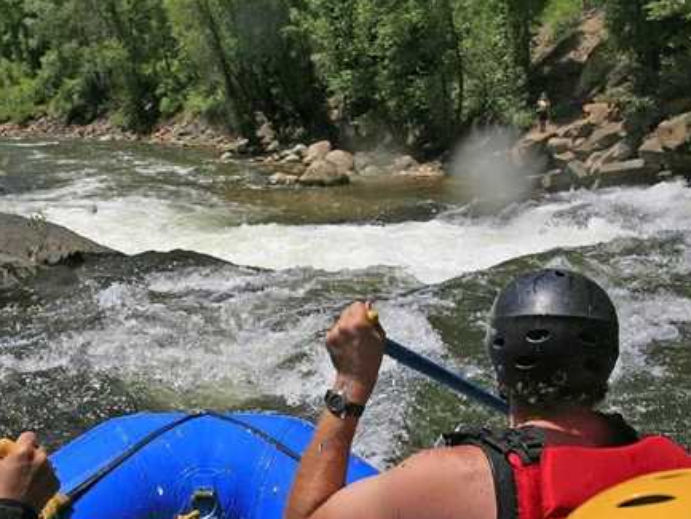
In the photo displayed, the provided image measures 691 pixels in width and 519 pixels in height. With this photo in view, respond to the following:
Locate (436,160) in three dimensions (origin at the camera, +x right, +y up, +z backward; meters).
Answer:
(2.40, 2.60, -23.43)

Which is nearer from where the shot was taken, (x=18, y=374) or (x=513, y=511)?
(x=513, y=511)

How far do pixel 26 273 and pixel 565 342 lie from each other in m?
8.92

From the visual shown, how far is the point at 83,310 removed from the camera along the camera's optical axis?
28.3ft

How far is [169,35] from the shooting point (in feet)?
134

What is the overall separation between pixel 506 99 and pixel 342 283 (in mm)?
13096

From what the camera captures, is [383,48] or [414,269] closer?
[414,269]

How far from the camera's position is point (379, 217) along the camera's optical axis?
1565cm

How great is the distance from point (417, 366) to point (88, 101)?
153ft

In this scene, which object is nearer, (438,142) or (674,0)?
(674,0)

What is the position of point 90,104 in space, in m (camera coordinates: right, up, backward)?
(-13.70, 8.23, -46.33)

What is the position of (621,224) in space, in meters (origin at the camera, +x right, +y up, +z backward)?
(4.06, 0.49, -13.03)

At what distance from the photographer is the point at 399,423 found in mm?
5856

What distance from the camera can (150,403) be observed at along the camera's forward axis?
6.30 meters

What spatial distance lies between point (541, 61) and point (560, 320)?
22.5 meters

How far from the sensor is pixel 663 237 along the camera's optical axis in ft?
36.0

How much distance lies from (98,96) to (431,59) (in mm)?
27247

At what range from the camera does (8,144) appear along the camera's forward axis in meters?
36.6

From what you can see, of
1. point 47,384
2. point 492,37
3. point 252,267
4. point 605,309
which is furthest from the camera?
point 492,37

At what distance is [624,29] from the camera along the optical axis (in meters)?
18.5

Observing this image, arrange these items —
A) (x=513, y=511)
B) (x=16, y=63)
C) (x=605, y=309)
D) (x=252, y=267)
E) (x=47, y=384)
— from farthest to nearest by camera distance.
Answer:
(x=16, y=63) → (x=252, y=267) → (x=47, y=384) → (x=605, y=309) → (x=513, y=511)

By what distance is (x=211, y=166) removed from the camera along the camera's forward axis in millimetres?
25576

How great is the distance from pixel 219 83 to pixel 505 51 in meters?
14.2
